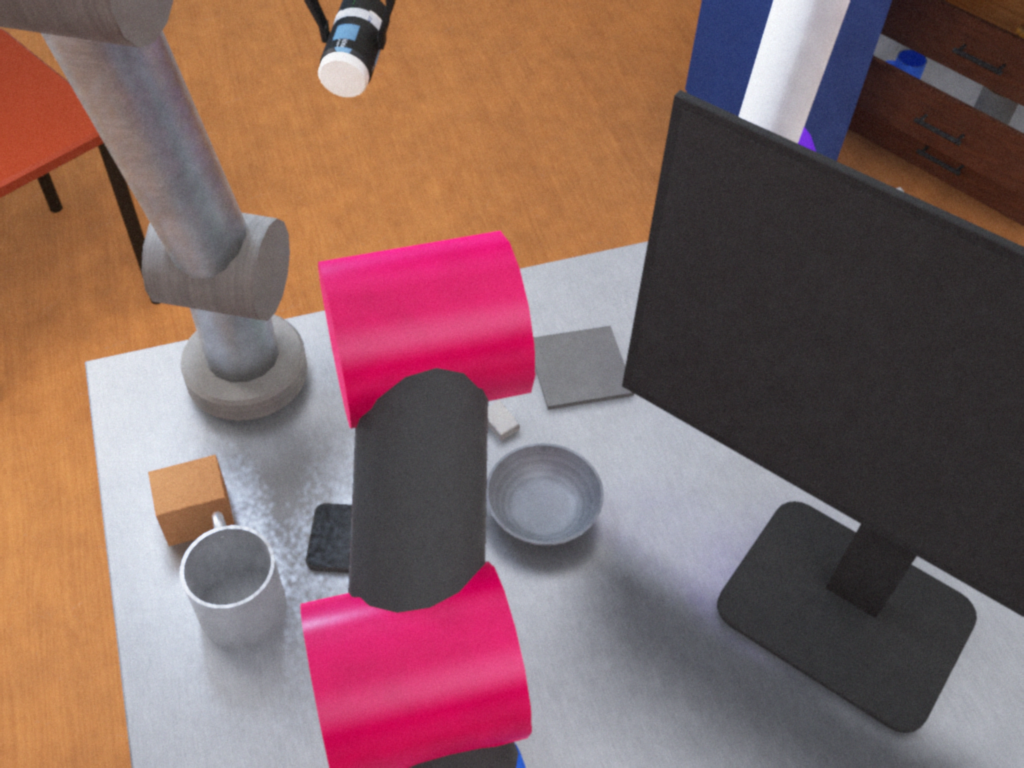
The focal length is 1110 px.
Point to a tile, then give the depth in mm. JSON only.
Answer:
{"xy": [579, 367], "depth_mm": 1275}

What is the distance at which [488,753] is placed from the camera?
570 mm

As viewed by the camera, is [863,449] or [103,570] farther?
[103,570]

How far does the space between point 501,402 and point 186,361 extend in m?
0.353

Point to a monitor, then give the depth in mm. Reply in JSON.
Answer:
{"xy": [842, 399], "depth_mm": 902}

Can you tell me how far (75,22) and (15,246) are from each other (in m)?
1.832

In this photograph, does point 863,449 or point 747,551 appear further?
point 747,551

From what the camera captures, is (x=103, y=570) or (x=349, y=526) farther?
(x=103, y=570)

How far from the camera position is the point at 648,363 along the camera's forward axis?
3.374 feet

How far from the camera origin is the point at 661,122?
106.44 inches

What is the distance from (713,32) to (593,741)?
196.0 centimetres

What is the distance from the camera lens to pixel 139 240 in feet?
7.059

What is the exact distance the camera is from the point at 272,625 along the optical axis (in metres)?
1.061

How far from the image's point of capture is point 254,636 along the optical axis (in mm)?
1051

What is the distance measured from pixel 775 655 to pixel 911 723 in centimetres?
13.4

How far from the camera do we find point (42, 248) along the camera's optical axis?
2.382 m

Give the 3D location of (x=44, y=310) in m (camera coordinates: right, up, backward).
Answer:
(-0.962, 0.151, -2.276)

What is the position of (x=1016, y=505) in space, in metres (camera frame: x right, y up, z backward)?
(0.393, -0.095, -0.860)

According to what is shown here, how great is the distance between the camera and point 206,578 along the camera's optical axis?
108.0 cm
